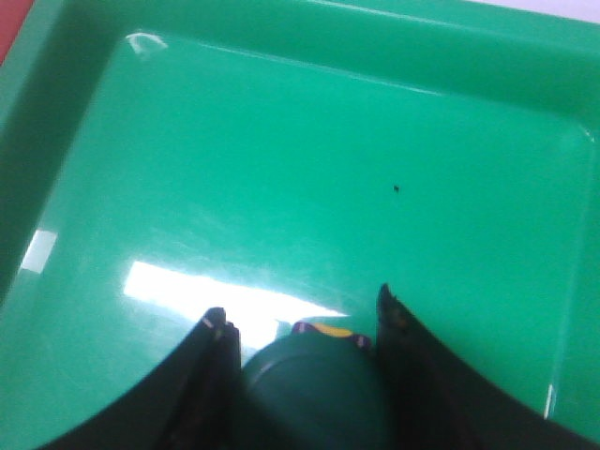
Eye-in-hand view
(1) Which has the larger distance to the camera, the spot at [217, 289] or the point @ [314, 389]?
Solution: the spot at [217, 289]
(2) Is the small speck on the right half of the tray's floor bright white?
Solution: No, the speck is dark.
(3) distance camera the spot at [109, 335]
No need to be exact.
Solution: 7 inches
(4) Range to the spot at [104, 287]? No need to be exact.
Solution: 8 inches
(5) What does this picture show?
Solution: It shows a close view from above of a shiny green tray, with dark gripper fingers and a rounded dark green object at the bottom of the frame.
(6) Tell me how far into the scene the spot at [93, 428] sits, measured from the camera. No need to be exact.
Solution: 3 inches
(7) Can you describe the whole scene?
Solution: A smooth green tray with raised edges fills most of the view, and bright white light reflects off its surface. Dark gripper fingers reach in from the bottom on either side of a rounded dark green object with a bit of yellow at its top. There is a small patch of red in the upper left corner and a pale strip along the upper right edge.
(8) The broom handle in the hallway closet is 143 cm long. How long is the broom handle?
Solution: The broom handle is 143 cm long.
